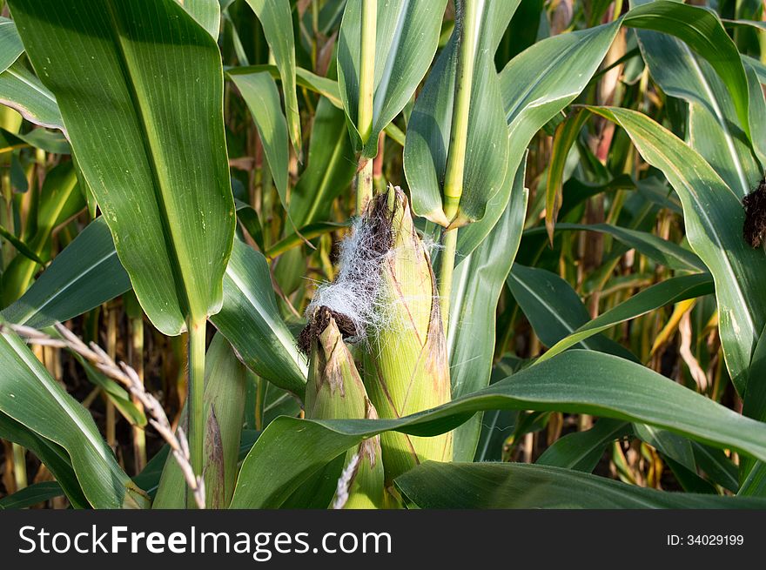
Give an estimate of the overall length of the brown tassel remnant near 322,325.
A: 42 millimetres B: 81 millimetres
Answer: A
Give an estimate of the overall length of the cobweb on corn near 367,278.
A: 122 millimetres B: 60 millimetres
Answer: A
Find the true width of the brown tassel remnant near 322,325.
A: 29 millimetres B: 84 millimetres C: 141 millimetres D: 50 millimetres
Answer: A
Tell me which of the broad green leaf near 480,311 and the green corn husk near 406,342 sits nearer to the lens.
A: the green corn husk B: the broad green leaf
Answer: A
Give the 3D distance separating the cobweb on corn near 367,278 and the brown tassel remnant near 322,325.
A: 23 millimetres B: 51 millimetres
Answer: B
Depth to the brown tassel remnant near 322,325, please.
A: 1158 millimetres B: 2296 millimetres C: 823 millimetres D: 1631 millimetres
Answer: C
Along the viewing direction, how far away is the cobweb on corn near 367,278?
A: 839 millimetres B: 428 millimetres
Answer: A
